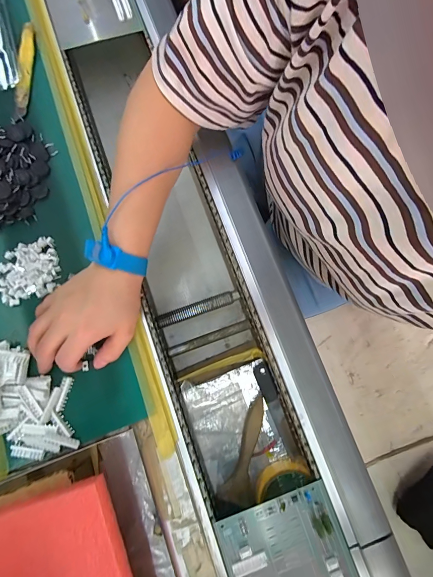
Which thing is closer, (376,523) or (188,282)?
(376,523)

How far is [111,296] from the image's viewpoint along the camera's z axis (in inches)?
11.54

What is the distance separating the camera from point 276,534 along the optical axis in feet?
1.006

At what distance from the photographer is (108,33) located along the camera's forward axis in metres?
0.418

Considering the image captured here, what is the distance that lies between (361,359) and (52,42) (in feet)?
2.314

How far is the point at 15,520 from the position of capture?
266mm

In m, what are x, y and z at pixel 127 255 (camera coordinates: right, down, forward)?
(-0.091, -0.034, 0.301)

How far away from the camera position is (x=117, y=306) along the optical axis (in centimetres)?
29.4

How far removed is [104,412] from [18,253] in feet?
0.680

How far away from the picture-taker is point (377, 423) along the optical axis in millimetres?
538

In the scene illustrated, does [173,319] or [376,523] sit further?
[173,319]

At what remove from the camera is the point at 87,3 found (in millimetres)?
427

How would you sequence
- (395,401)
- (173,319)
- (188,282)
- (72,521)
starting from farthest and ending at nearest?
1. (395,401)
2. (188,282)
3. (173,319)
4. (72,521)

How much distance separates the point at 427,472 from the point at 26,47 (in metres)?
0.880

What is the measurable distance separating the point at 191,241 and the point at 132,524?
0.387 meters

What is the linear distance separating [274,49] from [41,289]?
0.330 metres

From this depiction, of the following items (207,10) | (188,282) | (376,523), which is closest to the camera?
(207,10)

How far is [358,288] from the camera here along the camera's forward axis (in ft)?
0.883

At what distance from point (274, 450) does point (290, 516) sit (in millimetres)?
94

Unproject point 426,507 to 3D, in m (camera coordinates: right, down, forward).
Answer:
(0.355, 0.371, 0.508)

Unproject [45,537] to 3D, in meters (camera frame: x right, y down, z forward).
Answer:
(-0.153, 0.223, 0.264)

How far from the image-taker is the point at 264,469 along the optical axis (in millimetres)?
393

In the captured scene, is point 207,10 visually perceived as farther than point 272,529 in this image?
No
